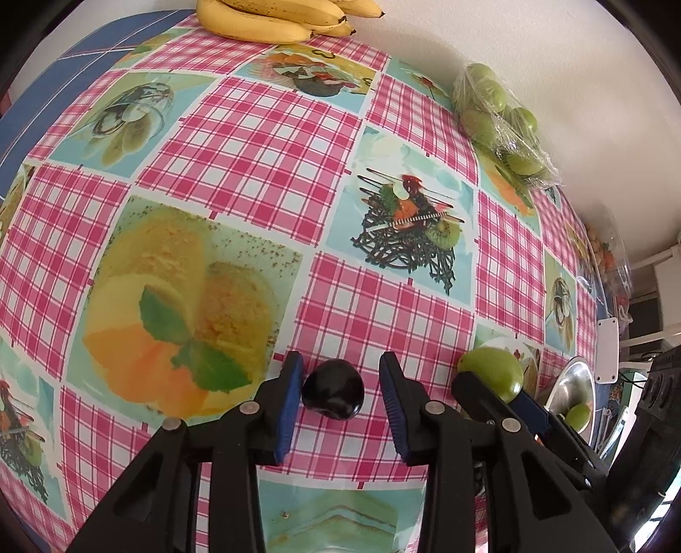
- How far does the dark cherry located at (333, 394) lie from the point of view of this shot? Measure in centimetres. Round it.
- Approximately 11 centimetres.
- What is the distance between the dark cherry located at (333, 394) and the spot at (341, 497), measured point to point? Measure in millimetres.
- 75 millimetres or so.
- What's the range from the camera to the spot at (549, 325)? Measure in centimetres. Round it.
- Its depth is about 22 centimetres.
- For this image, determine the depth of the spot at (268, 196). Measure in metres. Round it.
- 0.14 metres from the camera.
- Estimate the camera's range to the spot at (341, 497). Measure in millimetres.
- I'd say 118 millimetres.
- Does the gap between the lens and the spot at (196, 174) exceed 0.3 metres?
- no
